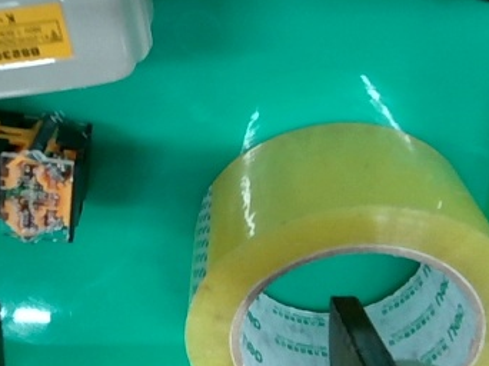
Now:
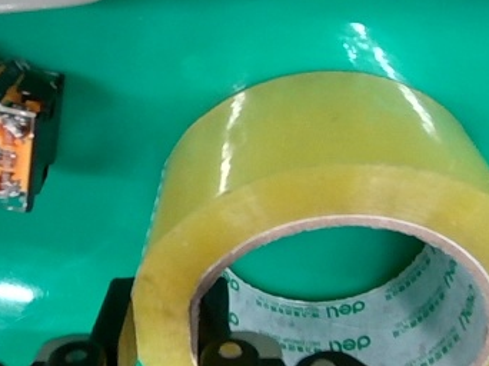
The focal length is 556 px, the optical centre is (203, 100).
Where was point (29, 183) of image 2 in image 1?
[70, 218]
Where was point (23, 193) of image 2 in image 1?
[66, 227]
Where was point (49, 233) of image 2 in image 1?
[83, 258]
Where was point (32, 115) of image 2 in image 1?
[71, 162]
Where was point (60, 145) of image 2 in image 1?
[91, 182]
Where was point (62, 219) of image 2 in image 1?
[94, 245]
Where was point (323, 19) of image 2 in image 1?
[306, 66]
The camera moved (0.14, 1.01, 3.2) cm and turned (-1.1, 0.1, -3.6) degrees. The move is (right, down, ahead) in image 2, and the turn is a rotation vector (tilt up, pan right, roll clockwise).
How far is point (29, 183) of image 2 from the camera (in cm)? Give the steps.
Match in image 1: (70, 218)
Lens distortion: small
With the camera's turn undone = (70, 218) rotated by (1.1, -0.1, 3.6) degrees = (63, 198)
Parallax in x = 63 − 29 = 34 px
Pixels from centre = 63 − 203 = -140 px
Depth = (focal length × move right − pixels from centre × move ahead) / parallax = (556 × 0.14 − (-140) × 3.2) / 34 = (77.84 − (-448)) / 34 = 525.84 / 34 = 15.5 cm
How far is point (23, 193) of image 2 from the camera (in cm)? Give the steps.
Match in image 1: (66, 227)
Lens distortion: small
With the camera's turn undone = (66, 227) rotated by (1.1, -0.1, 3.6) degrees = (58, 207)
Parallax in x = 58 − 23 = 35 px
Pixels from centre = 58 − 203 = -145 px
Depth = (focal length × move right − pixels from centre × move ahead) / parallax = (556 × 0.14 − (-145) × 3.2) / 35 = (77.84 − (-464)) / 35 = 541.84 / 35 = 15.5 cm
